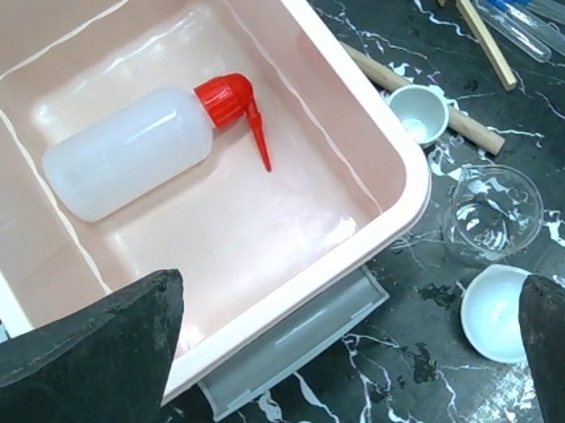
Hey, if someone wanted to slide the white squeeze bottle so it lines up with the gripper, would they push it right or left in the photo?
right
I'm trying to figure out the layout here. Is the white squeeze bottle on the left or the right of the pink tub seen at (367, 106) in the photo?
left
